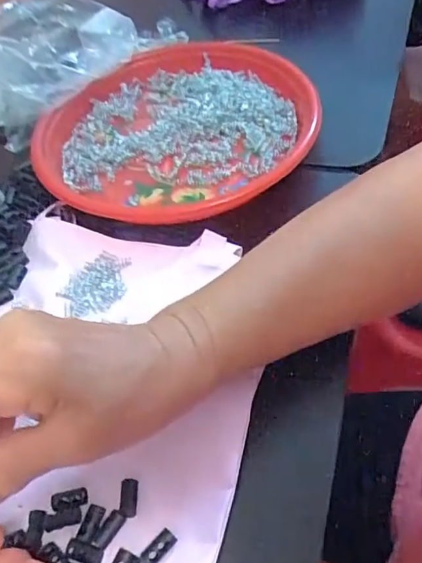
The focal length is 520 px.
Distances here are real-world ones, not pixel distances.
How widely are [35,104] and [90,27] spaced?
0.103m

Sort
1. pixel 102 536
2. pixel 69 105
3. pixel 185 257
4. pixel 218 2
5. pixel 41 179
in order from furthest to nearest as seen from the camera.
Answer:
pixel 218 2, pixel 69 105, pixel 41 179, pixel 185 257, pixel 102 536

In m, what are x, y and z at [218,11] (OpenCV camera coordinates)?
(0.010, -0.333, 0.638)

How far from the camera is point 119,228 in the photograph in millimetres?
400

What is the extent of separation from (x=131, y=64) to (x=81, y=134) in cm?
10.0

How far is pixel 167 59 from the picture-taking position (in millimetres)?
518

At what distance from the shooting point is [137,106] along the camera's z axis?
0.490 m

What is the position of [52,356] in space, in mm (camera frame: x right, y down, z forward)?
(-61, 29, 200)

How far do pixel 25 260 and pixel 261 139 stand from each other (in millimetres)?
214

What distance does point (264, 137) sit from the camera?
43.3 centimetres

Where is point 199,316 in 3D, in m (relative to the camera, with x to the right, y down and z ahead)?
(-0.006, 0.017, 0.260)

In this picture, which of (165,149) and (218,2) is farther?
(218,2)

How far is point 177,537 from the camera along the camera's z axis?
10.33 inches

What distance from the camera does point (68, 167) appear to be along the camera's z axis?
1.449 ft

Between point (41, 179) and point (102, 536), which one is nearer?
point (102, 536)

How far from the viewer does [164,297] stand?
34.3cm

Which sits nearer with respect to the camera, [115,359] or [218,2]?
[115,359]

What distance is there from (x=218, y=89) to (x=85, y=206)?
175 mm

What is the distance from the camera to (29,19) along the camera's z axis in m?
0.508

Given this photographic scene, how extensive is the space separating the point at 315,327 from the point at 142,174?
0.221 m

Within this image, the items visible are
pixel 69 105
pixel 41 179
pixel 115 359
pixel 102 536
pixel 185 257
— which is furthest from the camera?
pixel 69 105

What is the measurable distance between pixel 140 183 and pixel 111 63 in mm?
157

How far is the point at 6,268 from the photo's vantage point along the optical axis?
1.273 feet
